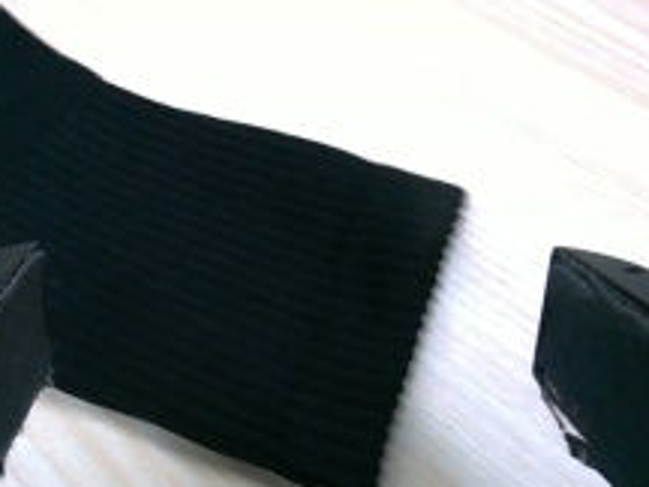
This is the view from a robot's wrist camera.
Depth check: which is nearer the camera, the spot at pixel [94, 368] or the spot at pixel [371, 157]?
The spot at pixel [94, 368].
How much more distant from the viewpoint is the spot at pixel [530, 73] than the spot at pixel [208, 401]?
Approximately 4.2 cm.
Taking depth into account, what's the distance between the spot at pixel [371, 157] and the spot at pixel [530, 73]?
Approximately 4.8 cm.
At what distance from the camera does the spot at pixel [485, 416] appear?
Approximately 13.5 cm.
How far from the spot at pixel [443, 275] is the spot at pixel [94, 368]?
Approximately 7.8 cm.
